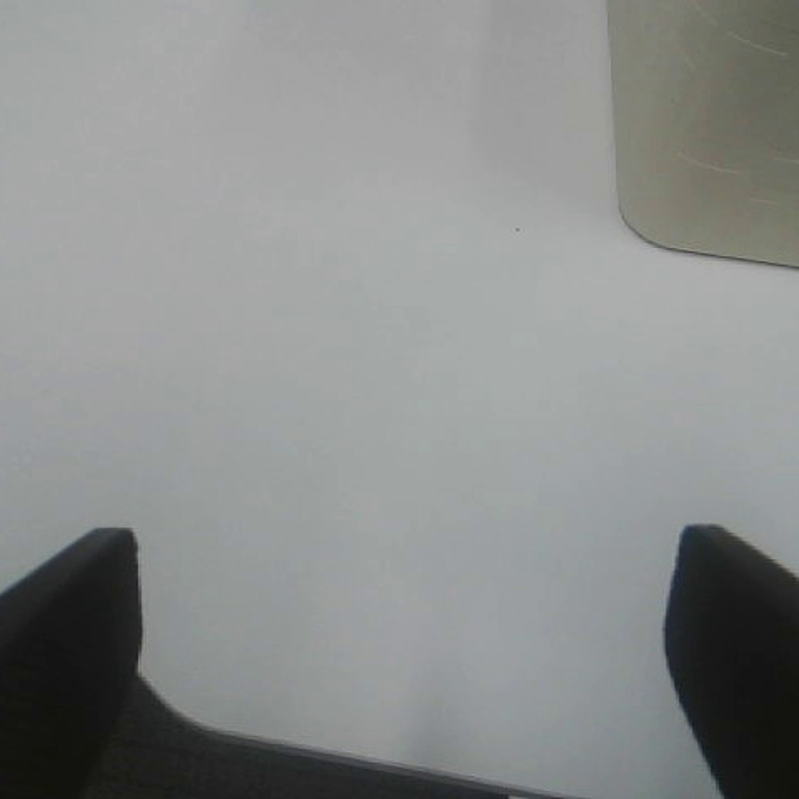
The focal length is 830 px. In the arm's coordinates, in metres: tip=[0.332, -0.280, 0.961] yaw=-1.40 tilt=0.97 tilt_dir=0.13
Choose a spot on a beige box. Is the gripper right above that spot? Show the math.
Beige box: at (771, 132)
Spot straight below the gripper: (356, 791)
Error right in the picture ≈ 0.165 m
Error up in the picture ≈ 0.240 m
Picture right, in the arm's axes = (cos(yaw), sin(yaw)) = (cos(-1.40), sin(-1.40)) = (0.170, -0.985)
Picture up, in the arm's axes = (-sin(yaw), cos(yaw)) = (0.985, 0.170)
Move = error right × picture right + error up × picture up = 0.165 × (0.170, -0.985) + 0.240 × (0.985, 0.170) = (0.264, -0.122) m
Goal = tip + move = (0.332, -0.280) + (0.264, -0.122) = (0.596, -0.402) m
Length of the move = √(0.264² + (-0.122)²) = 0.291 m
Lined up (within 0.02 m)? 0.291 ≥ 0.02, so no
